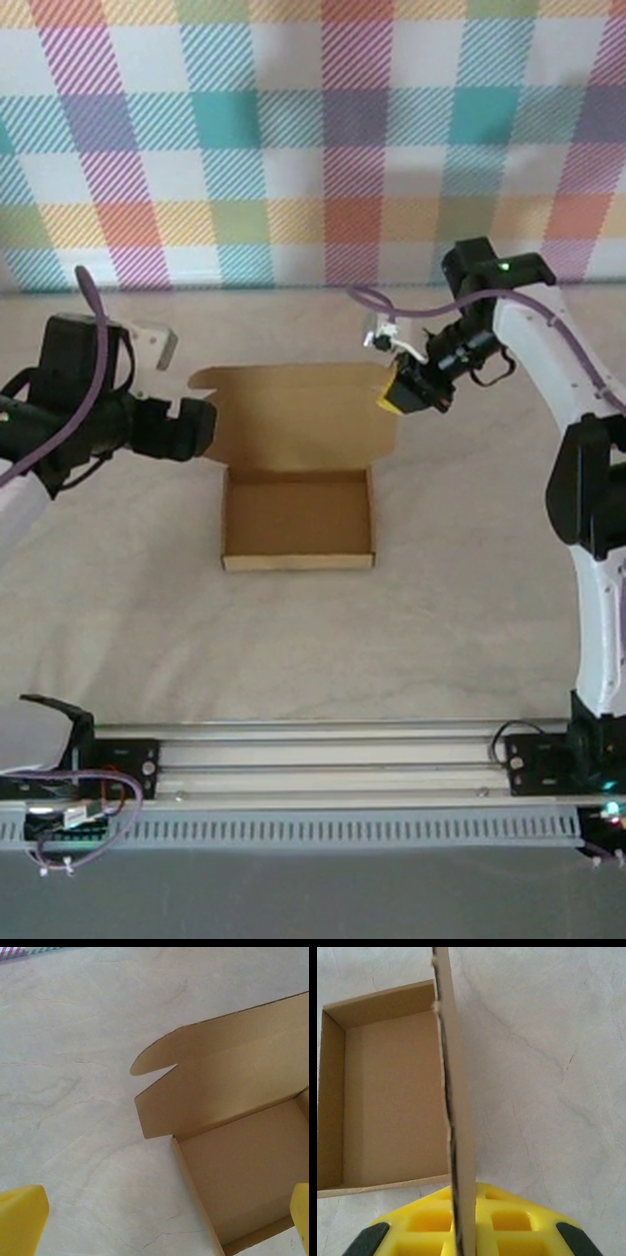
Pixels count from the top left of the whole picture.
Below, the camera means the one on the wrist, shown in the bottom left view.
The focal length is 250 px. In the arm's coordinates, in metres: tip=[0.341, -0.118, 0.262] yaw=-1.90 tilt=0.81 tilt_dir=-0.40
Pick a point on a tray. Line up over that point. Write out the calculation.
Tray: at (254, 1166)
Where the gripper would land: (153, 1196)
Offset right in the image: about 0.134 m
Offset up in the image: about 0.037 m
Image right, in the arm's axes = (cos(yaw), sin(yaw)) = (cos(-1.90), sin(-1.90)) = (-0.323, -0.946)
Image up, in the arm's axes = (-sin(yaw), cos(yaw)) = (0.946, -0.323)
Move = offset right * image right + offset up * image up = 0.134 * (-0.323, -0.946) + 0.037 * (0.946, -0.323) = (-0.008, -0.139) m
Target = tip + move = (0.341, -0.118) + (-0.008, -0.139) = (0.333, -0.257) m
Distance to move = sqrt((-0.008)^2 + (-0.139)^2) = 0.139 m
Lined up before moving (within 0.02 m)? 0.139 >= 0.02, so no
